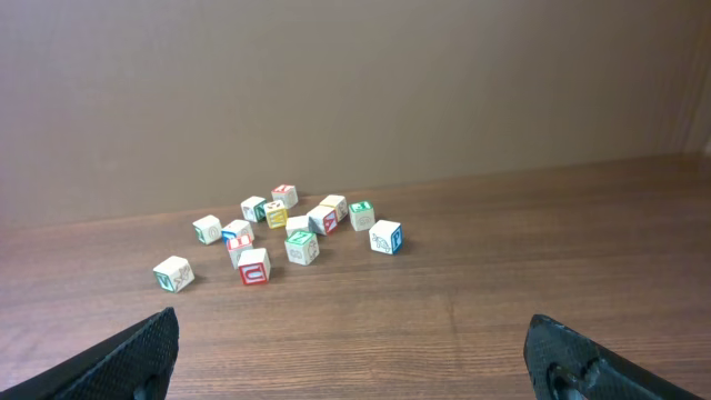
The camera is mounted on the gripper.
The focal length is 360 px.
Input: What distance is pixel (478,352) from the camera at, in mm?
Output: 303
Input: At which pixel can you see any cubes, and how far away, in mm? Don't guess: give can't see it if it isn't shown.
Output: (288,227), 492 mm
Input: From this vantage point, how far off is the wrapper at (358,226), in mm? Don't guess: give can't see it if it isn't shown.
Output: can't see it
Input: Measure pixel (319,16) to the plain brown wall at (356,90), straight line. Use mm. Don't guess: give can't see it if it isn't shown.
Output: 120
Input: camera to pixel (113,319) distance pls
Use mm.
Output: 404
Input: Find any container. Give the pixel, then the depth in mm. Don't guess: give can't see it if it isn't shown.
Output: can't see it
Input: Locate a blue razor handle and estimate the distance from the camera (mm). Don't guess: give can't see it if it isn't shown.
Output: can't see it
